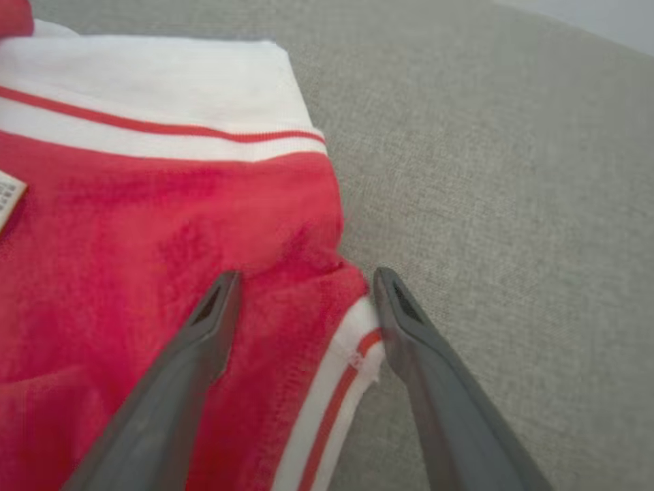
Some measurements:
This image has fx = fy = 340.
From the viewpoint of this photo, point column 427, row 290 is 10.6 centimetres away.
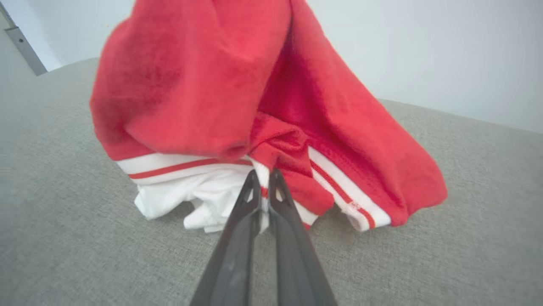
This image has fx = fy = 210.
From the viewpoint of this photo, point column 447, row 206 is 15.4 centimetres away.
